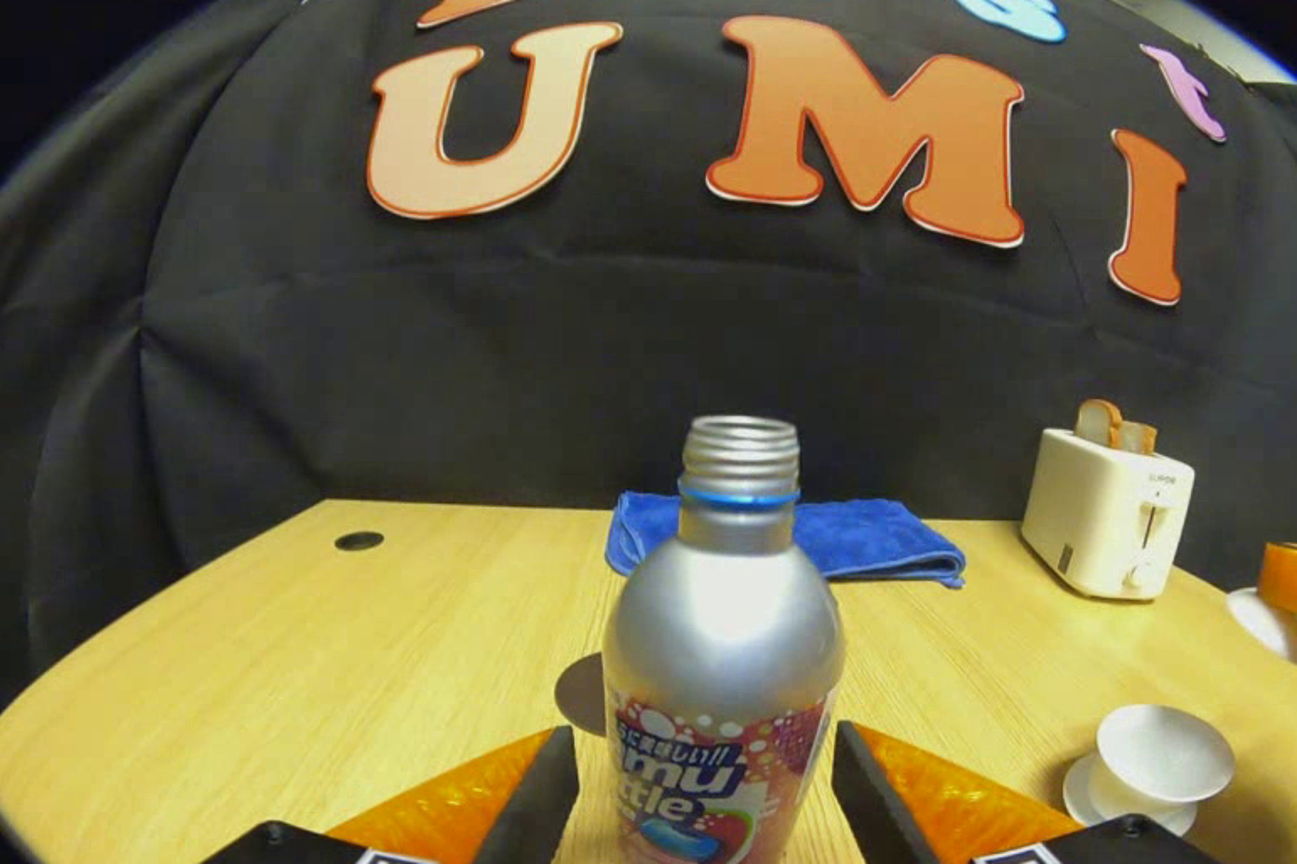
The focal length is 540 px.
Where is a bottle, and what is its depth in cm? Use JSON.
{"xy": [723, 650], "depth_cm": 10.5}
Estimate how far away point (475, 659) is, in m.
0.307
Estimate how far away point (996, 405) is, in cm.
55.0
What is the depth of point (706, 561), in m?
0.113
